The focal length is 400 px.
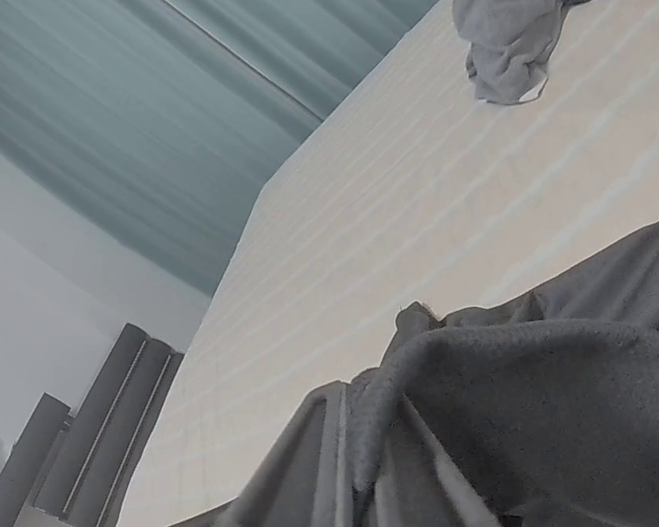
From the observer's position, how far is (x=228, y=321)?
98.0 cm

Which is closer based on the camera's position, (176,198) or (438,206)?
(438,206)

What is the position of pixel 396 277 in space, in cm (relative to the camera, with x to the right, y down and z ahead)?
(8.0, 1.8, 48.7)

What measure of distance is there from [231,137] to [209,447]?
1.593 meters

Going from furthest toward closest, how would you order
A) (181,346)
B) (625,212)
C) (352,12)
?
1. (181,346)
2. (352,12)
3. (625,212)

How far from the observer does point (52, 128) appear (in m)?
2.021

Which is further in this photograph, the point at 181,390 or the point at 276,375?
the point at 181,390

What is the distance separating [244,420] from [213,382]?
0.246 meters

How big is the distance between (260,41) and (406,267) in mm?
1494

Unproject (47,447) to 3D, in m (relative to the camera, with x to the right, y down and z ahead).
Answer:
(-1.453, 1.016, 1.831)

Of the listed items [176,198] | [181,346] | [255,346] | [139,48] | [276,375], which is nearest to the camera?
[276,375]

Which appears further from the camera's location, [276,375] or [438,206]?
[276,375]

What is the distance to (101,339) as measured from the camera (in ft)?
8.238

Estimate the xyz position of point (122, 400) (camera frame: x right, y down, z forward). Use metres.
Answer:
(-1.196, 0.833, 2.225)

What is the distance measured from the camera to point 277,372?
60.9 centimetres

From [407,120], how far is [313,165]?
484mm

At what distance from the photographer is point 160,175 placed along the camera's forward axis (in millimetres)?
2145

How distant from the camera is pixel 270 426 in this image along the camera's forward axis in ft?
1.777

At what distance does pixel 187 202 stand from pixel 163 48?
0.893 meters

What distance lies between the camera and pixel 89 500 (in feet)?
5.999

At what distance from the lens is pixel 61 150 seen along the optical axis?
2126 mm

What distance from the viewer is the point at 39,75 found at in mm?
1783
